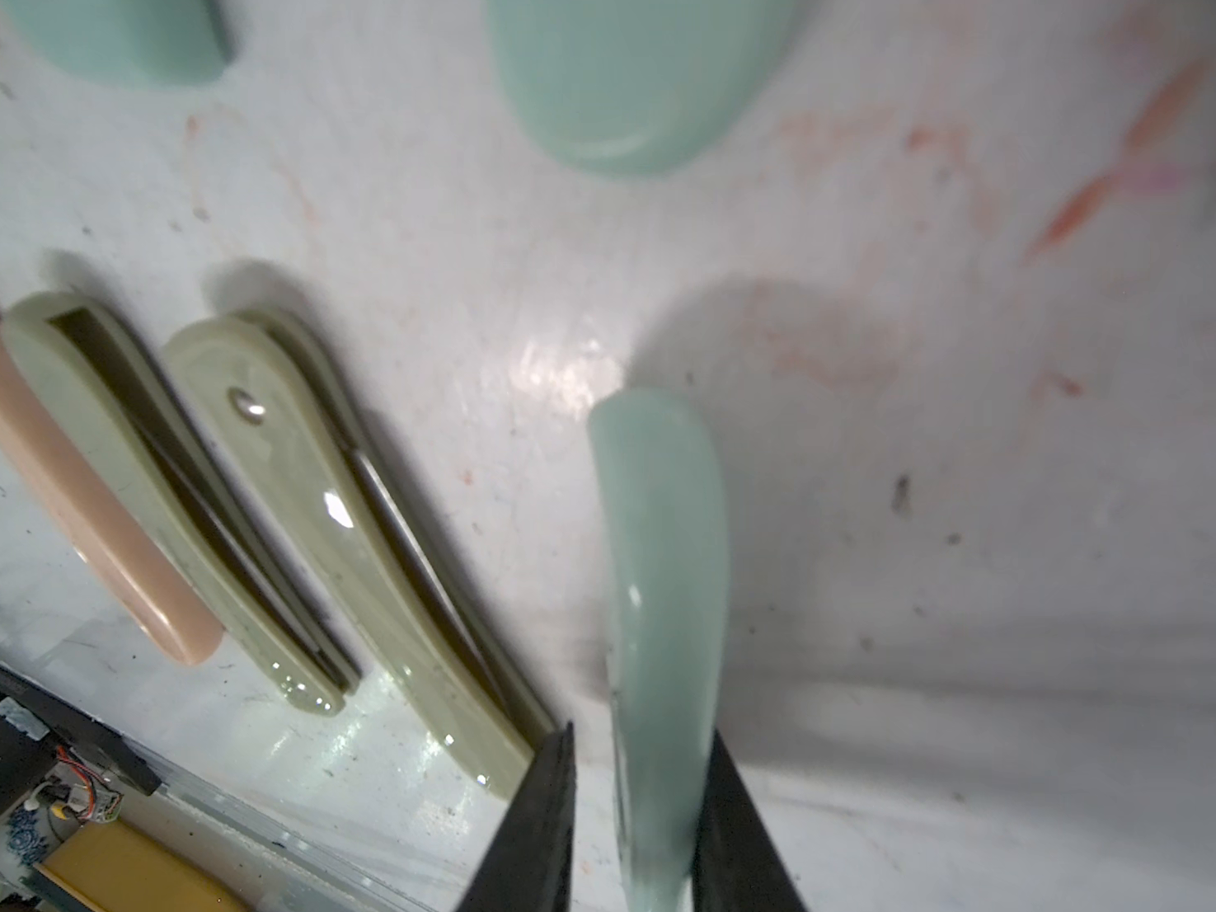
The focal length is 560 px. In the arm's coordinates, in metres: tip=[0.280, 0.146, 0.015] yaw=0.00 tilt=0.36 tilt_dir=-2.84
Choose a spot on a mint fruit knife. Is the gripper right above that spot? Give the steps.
Mint fruit knife: pixel (85, 369)
Where the gripper would land: (641, 729)
Error right in the picture ≈ -0.091 m
Error up in the picture ≈ 0.056 m
Picture right, in the arm's axes = (cos(yaw), sin(yaw)) = (cos(0.00), sin(0.00)) = (1.000, 0.000)
Picture up, in the arm's axes = (-sin(yaw), cos(yaw)) = (0.000, 1.000)
Move = error right × picture right + error up × picture up = -0.091 × (1.000, 0.000) + 0.056 × (0.000, 1.000) = (-0.091, 0.056) m
New position = tip + move = (0.280, 0.146) + (-0.091, 0.056) = (0.189, 0.202) m
Length of the move = √((-0.091)² + 0.056²) = 0.107 m
Lined up (within 0.02 m)? 0.107 ≥ 0.02, so no
